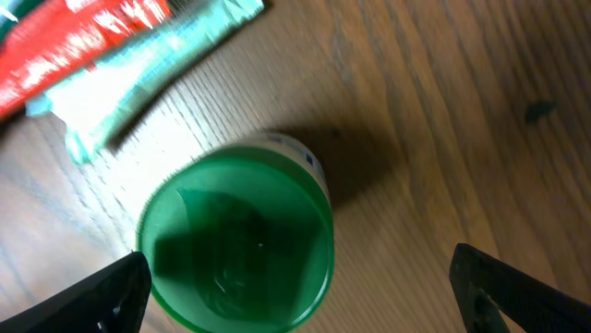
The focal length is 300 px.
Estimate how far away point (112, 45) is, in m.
0.134
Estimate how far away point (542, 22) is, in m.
0.152
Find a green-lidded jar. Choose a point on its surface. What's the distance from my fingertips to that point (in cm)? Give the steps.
Where the fingertips would meet: at (292, 275), depth ≈ 9.5 cm
Green-lidded jar: at (236, 243), depth ≈ 9.1 cm
Ahead = object depth - fingertip depth = 9.1 - 9.5 = -0.4 cm
Right of the fingertips ≈ -1.7 cm
Down from the fingertips ≈ -1.1 cm
Straight-line distance = √(ahead² + right² + down²) = √((-0.4)² + (-1.7)² + (-1.1)²) = 2.1 cm
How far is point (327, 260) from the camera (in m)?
0.089
